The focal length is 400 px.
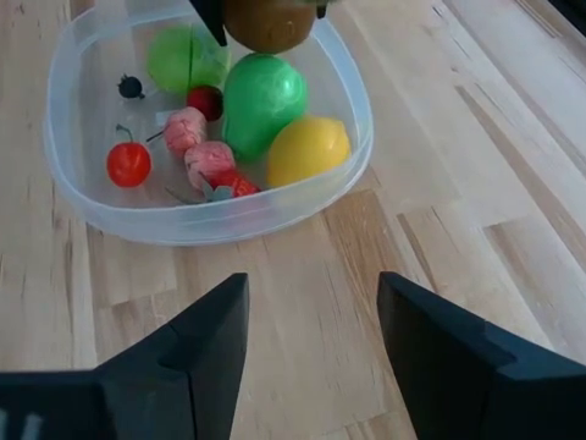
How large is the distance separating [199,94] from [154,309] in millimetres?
130

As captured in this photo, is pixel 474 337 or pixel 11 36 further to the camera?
pixel 11 36

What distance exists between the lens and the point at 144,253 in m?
0.217

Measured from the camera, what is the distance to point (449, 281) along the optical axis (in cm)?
22.1

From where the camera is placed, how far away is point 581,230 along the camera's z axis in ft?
0.801

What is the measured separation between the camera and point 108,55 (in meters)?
0.287

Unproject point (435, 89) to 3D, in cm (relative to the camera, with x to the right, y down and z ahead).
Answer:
(10.6, -9.7, 29.9)

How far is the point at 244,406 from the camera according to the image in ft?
0.597

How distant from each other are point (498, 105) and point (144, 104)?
25.3 cm

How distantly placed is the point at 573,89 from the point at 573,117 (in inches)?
1.28

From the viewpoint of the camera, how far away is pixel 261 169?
244mm

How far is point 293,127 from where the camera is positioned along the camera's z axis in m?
0.219

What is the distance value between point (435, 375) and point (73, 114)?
0.274 meters

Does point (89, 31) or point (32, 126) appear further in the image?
point (32, 126)

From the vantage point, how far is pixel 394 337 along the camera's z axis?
0.094 m

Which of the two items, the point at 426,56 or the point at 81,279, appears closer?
the point at 81,279

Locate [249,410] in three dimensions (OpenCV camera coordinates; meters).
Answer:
(-0.020, 0.088, 0.182)

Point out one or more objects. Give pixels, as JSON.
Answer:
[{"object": "clear tub", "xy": [78, 183]}]
